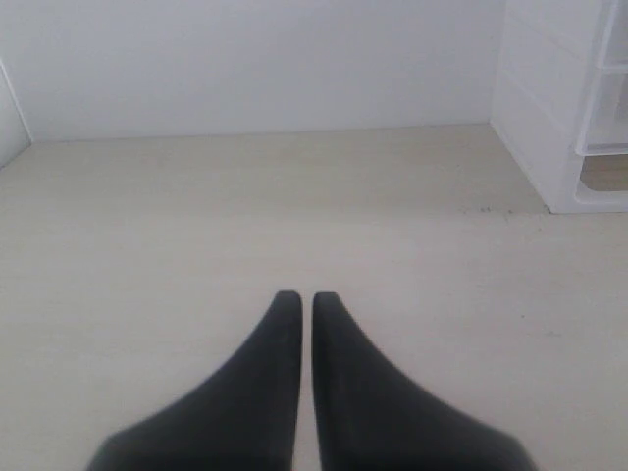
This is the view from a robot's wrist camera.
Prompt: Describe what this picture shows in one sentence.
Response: Two dark gripper fingers reach up from the bottom edge over a bare, pale surface with white walls around it and part of a white shelf-like unit on the right.

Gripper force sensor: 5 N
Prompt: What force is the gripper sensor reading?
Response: The gripper force sensor reads 5 N.

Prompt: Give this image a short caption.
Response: Gripper over an empty pale surface

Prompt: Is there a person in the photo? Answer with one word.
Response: No

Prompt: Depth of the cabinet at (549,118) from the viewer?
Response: 43.4 centimetres

